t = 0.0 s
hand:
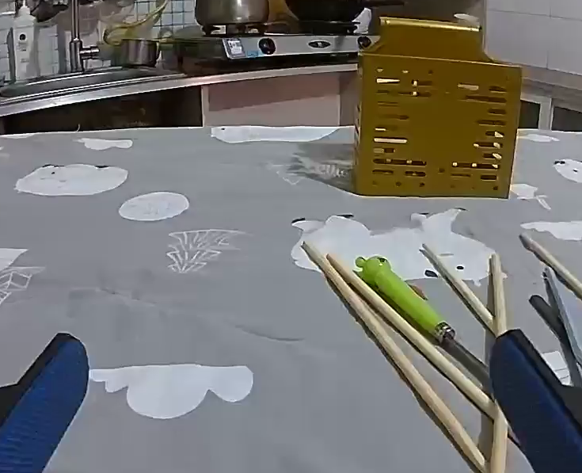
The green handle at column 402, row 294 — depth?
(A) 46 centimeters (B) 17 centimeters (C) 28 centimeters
(C)
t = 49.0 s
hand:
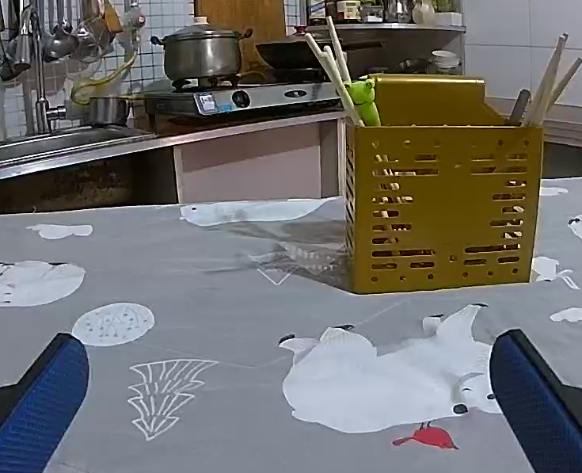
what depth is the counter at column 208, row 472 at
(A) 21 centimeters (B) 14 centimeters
(A)
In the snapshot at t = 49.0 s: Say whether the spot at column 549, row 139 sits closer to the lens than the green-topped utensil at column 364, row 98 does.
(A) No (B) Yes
(A)
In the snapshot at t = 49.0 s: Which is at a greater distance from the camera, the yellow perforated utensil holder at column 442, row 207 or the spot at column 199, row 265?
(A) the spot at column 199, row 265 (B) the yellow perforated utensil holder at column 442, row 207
(A)
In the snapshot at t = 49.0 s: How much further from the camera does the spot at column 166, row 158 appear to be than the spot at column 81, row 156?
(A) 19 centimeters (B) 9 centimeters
(A)
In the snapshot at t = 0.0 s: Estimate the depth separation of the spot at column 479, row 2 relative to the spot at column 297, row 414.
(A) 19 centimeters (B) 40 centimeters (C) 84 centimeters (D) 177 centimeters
(D)
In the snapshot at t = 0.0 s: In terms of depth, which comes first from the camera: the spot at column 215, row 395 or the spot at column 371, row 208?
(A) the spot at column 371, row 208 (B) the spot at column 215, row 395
(B)
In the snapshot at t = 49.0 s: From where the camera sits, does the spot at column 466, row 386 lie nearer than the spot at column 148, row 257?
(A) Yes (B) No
(A)
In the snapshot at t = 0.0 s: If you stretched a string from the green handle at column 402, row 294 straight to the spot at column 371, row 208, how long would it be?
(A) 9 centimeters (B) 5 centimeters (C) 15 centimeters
(C)
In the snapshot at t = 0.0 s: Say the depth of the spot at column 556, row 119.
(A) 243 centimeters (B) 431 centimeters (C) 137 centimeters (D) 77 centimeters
(C)
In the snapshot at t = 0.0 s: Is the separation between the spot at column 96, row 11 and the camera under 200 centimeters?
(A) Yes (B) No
(A)
